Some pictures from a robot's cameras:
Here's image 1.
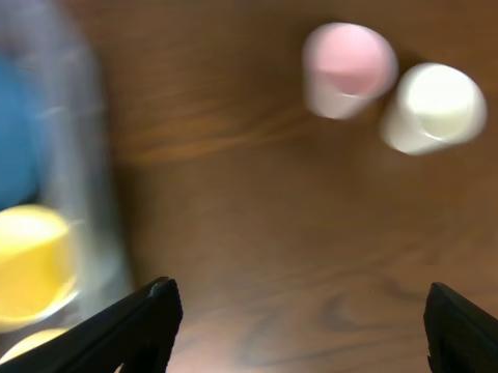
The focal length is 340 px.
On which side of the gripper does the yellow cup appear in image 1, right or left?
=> left
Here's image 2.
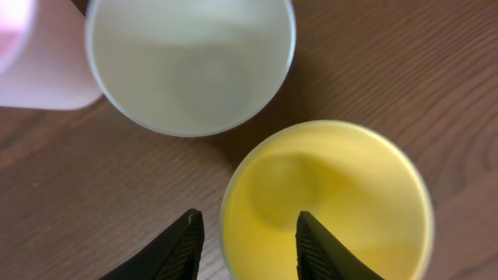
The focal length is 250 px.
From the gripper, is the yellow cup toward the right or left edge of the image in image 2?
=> right
